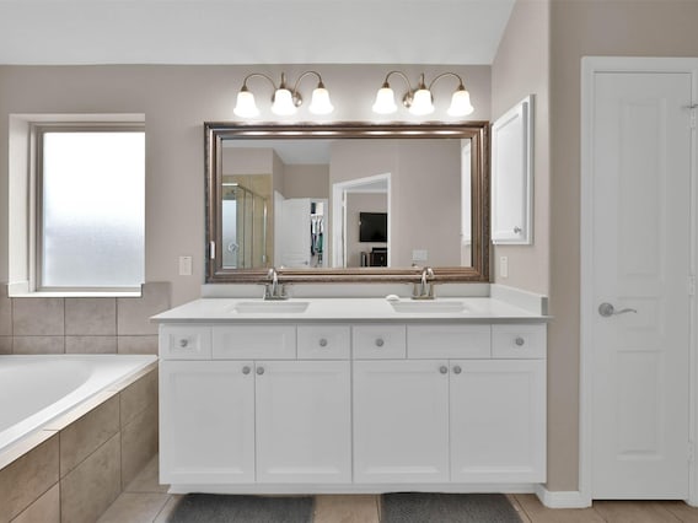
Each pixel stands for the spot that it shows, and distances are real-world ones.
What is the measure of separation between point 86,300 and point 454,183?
2.25 metres

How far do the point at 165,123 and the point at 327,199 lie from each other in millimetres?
1032

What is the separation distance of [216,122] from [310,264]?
3.20ft

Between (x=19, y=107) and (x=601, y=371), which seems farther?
(x=19, y=107)

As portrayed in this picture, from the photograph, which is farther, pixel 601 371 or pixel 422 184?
pixel 422 184

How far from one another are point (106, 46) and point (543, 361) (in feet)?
9.12

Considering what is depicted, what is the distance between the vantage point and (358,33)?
7.83 feet

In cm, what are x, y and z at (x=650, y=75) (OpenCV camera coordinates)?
(131, -81, 192)

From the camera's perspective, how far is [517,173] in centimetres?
216

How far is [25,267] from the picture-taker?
8.81 feet

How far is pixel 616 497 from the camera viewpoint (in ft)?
6.33

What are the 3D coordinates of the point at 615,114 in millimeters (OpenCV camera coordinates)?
(1163, -642, 1928)

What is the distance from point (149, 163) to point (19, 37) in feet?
3.03

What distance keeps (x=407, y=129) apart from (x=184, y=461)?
6.69 ft

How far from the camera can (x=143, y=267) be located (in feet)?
9.08

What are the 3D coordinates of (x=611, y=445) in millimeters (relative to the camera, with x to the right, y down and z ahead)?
(1148, 804, 1930)

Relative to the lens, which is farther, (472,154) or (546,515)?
(472,154)

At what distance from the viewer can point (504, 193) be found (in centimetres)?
232

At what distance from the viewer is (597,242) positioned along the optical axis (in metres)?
1.93

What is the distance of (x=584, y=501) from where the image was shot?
191cm

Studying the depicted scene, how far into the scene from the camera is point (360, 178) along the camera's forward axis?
2.58m
